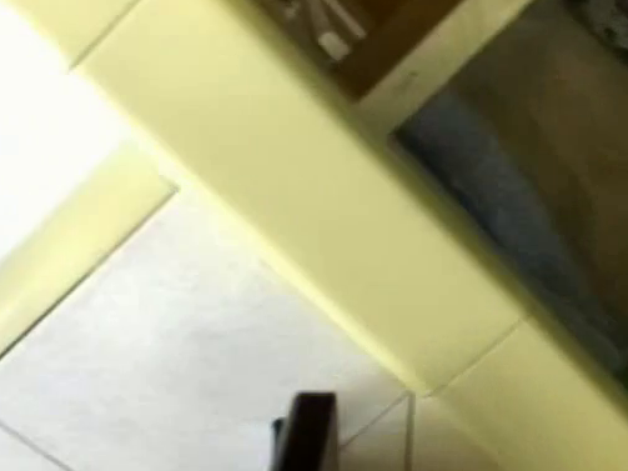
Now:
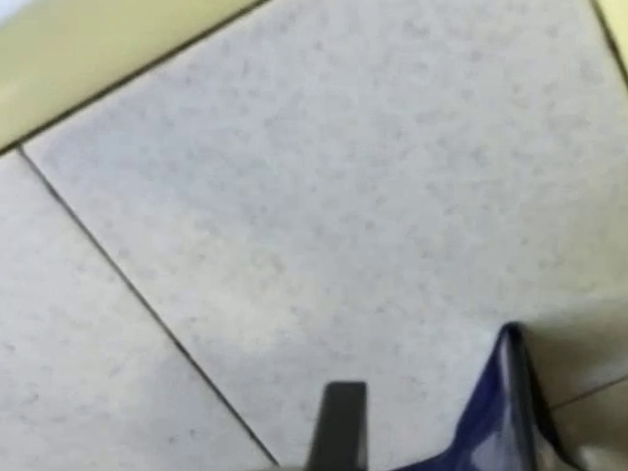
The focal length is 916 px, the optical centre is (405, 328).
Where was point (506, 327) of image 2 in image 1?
[274, 423]
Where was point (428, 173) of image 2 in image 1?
[196, 351]
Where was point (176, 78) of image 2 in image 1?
[39, 339]
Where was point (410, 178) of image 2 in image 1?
[186, 356]
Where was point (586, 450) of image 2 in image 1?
out of view
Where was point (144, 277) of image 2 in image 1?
[54, 449]
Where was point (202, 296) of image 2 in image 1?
[91, 450]
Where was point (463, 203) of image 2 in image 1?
[222, 362]
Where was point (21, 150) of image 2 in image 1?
out of view
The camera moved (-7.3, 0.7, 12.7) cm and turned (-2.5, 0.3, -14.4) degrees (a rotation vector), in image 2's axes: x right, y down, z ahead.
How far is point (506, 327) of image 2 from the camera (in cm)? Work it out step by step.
Same point in image 1: (274, 423)
Lens distortion: small
With the camera's turn undone = (274, 423) rotated by (2.5, -0.3, 14.4) degrees = (255, 347)
Shift in x = 255 - 506 = -251 px
Pixels from centre = 255 - 405 = -150 px
Depth = (focal length * move right - pixels from centre * move ahead) / shift = (916 * (-7.3) - (-150) * 12.7) / (-251) = (-6686.8 - (-1905)) / (-251) = -4781.8 / (-251) = 19.1 cm
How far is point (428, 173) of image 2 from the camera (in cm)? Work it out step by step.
Same point in image 1: (196, 351)
Lens distortion: small
With the camera's turn undone = (196, 351) rotated by (2.5, -0.3, 14.4) degrees = (197, 258)
Shift in x = 197 - 428 = -231 px
Pixels from centre = 197 - 405 = -208 px
Depth = (focal length * move right - pixels from centre * move ahead) / shift = (916 * (-7.3) - (-208) * 12.7) / (-231) = (-6686.8 - (-2641.6)) / (-231) = -4045.2 / (-231) = 17.5 cm
